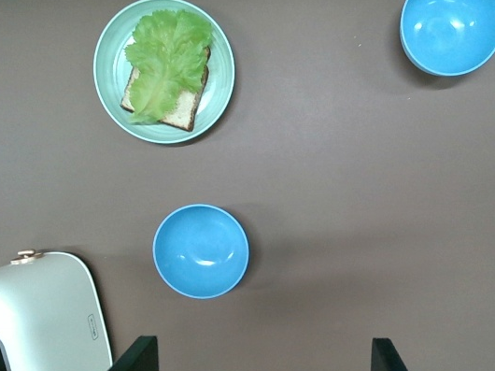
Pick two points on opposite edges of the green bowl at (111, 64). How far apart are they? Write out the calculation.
Physical span ≈ 20.3 cm
Edge pixels: (112, 18), (215, 121)
Span in pixels = √((215 − 112)² + (121 − 18)²) = 146 px
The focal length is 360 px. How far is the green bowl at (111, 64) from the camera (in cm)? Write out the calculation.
Depth = focal length × physical span / span in pixels = 360 × 20.3 / 146 = 50.1 cm
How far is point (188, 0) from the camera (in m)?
0.522
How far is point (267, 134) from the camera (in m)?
0.538
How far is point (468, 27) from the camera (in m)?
0.505
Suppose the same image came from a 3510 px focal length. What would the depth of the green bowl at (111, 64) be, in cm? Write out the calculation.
Depth = focal length × physical span / span in pixels = 3510 × 20.3 / 146 = 488.0 cm
